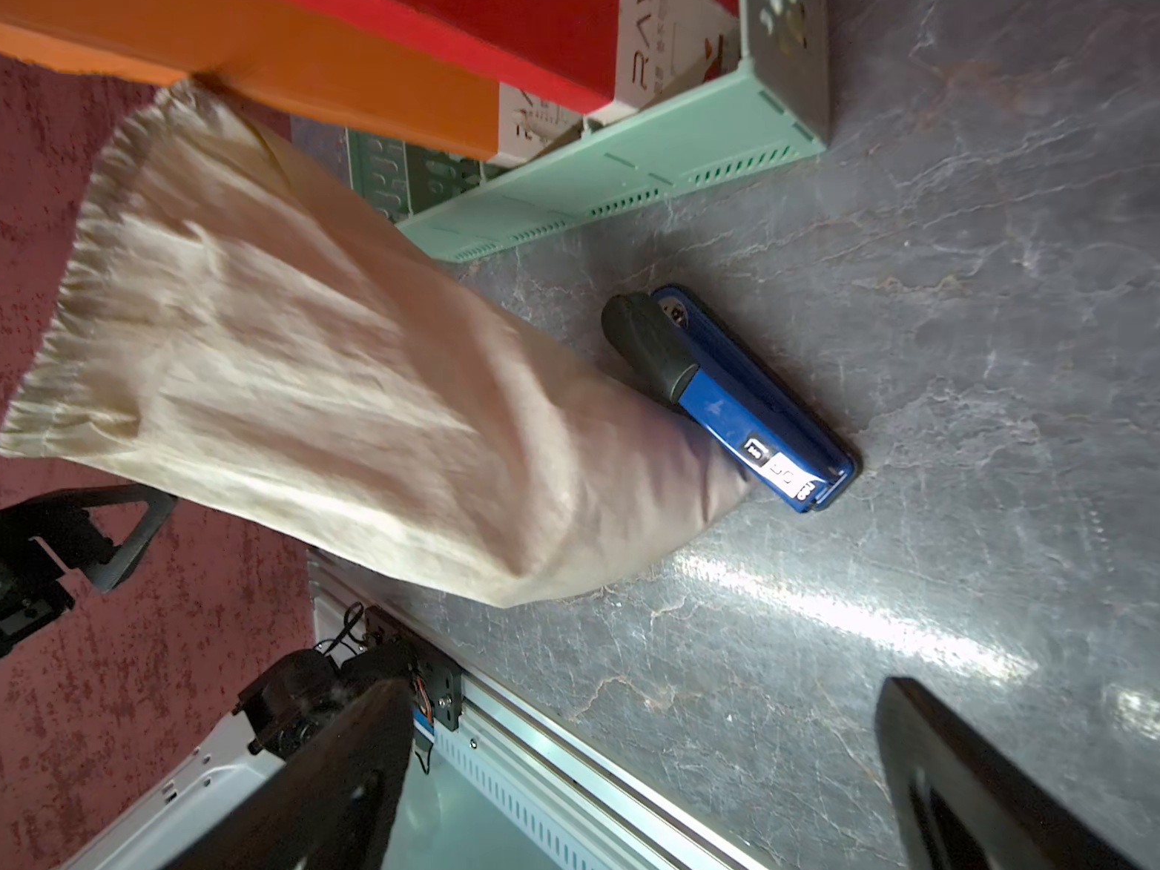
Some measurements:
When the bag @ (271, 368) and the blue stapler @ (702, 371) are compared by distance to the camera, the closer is the bag.
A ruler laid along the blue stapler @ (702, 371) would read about 5.6 in.
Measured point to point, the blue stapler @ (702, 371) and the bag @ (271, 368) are 7.3 in apart.
